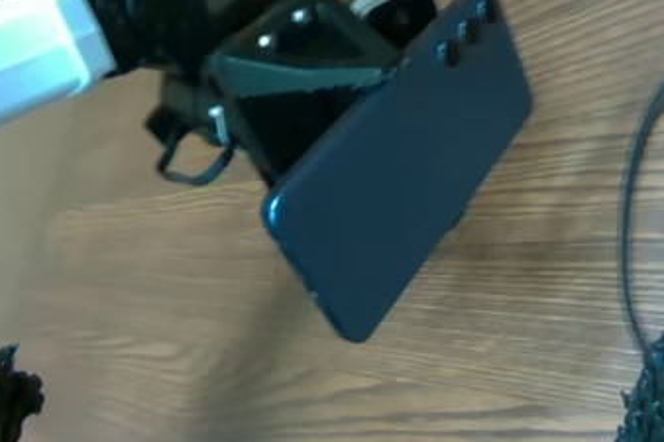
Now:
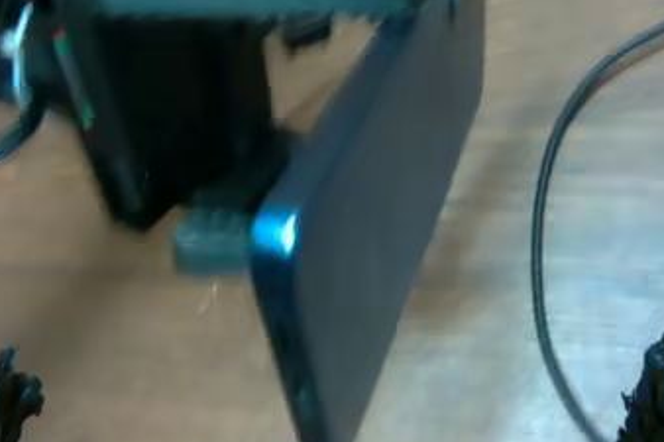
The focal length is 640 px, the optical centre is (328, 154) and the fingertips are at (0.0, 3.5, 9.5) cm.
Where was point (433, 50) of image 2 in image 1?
[434, 89]
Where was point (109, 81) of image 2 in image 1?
[252, 131]
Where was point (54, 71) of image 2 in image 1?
[232, 120]
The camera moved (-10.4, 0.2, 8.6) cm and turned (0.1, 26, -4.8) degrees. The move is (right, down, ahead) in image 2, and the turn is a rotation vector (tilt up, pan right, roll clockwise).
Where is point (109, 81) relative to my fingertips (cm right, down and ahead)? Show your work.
Same point in image 1: (252, 131)
Lens distortion: small
Without the rotation = (252, 131) rotated by (-0.1, -26, 4.8) degrees = (-81, 107)
Shift in x = -81 - 109 = -190 px
Pixels from centre = -81 - 328 = -409 px
Depth = (focal length × move right - pixels from centre × move ahead) / shift = (640 × (-10.4) - (-409) × 8.6) / (-190) = (-6656 - (-3517.4)) / (-190) = -3138.6 / (-190) = 16.5 cm
Right of the camera = (x - centre x) × depth / focal length = (109 - 328) × 16.5 / 640 = -5.6 cm
Down from the camera = (y - centre y) × depth / focal length = (81 - 154) × 16.5 / 640 = -1.9 cm
From the fingertips = (right, down, depth) - fingertips = (-5.6, -1.9, 16.5) - (0.0, 3.5, 9.5) = (-5.6, -5.4, 7.0) cm
Would closing now pinch that exact spot? no
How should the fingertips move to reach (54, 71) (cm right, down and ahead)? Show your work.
Same point in image 1: (232, 120)
Lens distortion: small
Without the rotation = (232, 120) rotated by (-0.1, -26, 4.8) degrees = (-108, 91)
Shift in x = -108 - 54 = -162 px
Pixels from centre = -108 - 328 = -436 px
Depth = (focal length × move right - pixels from centre × move ahead) / shift = (640 × (-10.4) - (-436) × 8.6) / (-162) = (-6656 - (-3749.6)) / (-162) = -2906.4 / (-162) = 17.9 cm
Right of the camera = (x - centre x) × depth / focal length = (54 - 328) × 17.9 / 640 = -7.7 cm
Down from the camera = (y - centre y) × depth / focal length = (71 - 154) × 17.9 / 640 = -2.3 cm
From the fingertips = (right, down, depth) - fingertips = (-7.7, -2.3, 17.9) - (0.0, 3.5, 9.5) = (-7.7, -5.8, 8.4) cm
Would closing now pinch that exact spot? no
